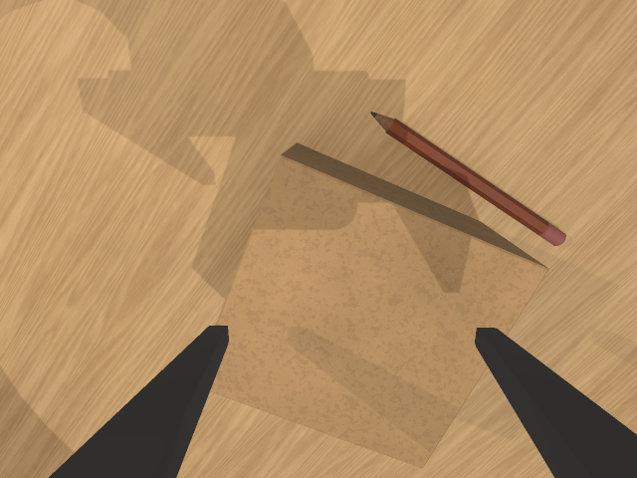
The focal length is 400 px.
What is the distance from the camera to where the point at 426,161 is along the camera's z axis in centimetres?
22.8

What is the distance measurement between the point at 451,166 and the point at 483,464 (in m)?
0.218

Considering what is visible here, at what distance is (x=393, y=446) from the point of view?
0.188 m

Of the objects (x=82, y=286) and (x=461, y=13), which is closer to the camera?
(x=461, y=13)

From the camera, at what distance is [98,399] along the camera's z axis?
28.1 centimetres

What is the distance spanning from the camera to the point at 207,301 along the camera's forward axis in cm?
25.7

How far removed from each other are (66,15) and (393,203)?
20.0 cm

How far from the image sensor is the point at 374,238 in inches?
6.25

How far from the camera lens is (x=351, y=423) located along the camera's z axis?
18.5 centimetres

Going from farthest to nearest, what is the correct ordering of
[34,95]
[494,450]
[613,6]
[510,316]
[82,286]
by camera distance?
[494,450]
[82,286]
[34,95]
[613,6]
[510,316]

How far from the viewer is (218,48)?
21.3 centimetres

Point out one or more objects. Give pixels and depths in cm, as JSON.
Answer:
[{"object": "pencil", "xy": [470, 179], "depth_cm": 22.1}, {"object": "box", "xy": [365, 307], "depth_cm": 16.8}]

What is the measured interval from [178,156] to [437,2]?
6.35 inches

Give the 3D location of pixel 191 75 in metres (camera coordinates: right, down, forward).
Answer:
(-0.069, -0.089, 0.218)

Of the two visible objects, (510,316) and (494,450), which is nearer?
(510,316)

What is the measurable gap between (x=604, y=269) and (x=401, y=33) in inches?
7.26

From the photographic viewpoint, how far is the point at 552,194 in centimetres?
23.1

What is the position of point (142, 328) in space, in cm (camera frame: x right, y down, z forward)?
(-11.6, 5.9, 26.4)
